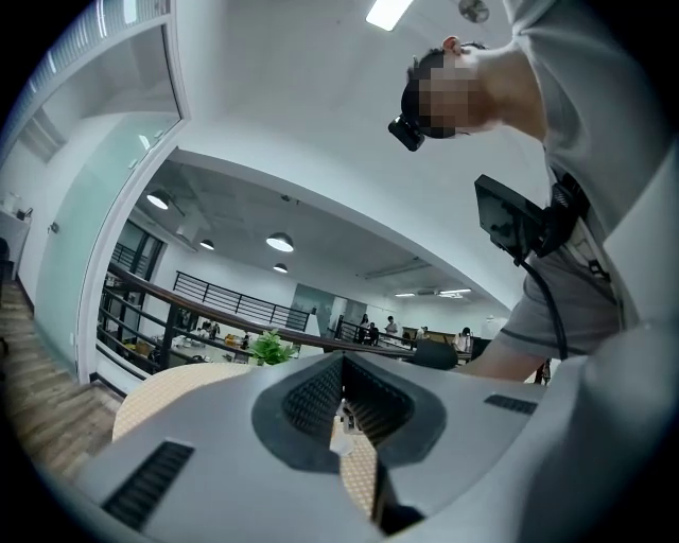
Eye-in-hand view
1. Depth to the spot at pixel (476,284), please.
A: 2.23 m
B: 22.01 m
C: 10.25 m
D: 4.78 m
A
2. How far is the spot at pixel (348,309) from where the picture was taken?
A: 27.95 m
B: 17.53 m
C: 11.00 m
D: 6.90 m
D
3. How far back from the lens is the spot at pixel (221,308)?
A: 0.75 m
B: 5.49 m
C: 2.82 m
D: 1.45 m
B
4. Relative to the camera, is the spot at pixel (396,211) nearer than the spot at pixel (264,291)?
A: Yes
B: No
A
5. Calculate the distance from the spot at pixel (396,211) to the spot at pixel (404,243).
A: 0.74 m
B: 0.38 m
B
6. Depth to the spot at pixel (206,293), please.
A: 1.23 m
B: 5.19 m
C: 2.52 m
B
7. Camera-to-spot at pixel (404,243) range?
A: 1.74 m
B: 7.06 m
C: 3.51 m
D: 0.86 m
A
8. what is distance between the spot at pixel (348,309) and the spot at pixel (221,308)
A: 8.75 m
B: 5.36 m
B
